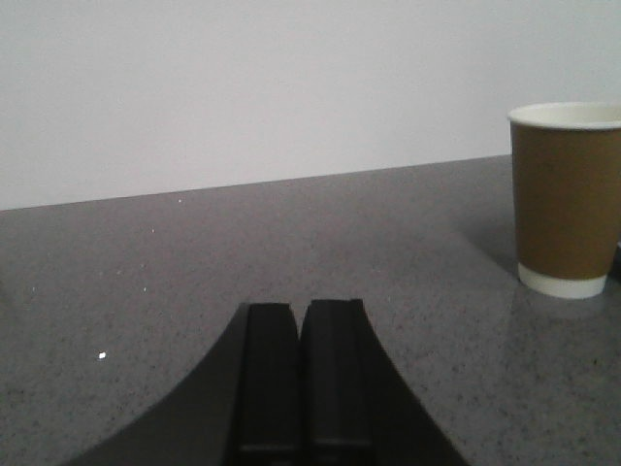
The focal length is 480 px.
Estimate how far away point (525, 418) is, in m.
0.246
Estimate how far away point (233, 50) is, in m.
0.651
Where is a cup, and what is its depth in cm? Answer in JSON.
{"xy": [566, 145], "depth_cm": 30.5}
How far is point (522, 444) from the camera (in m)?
0.231
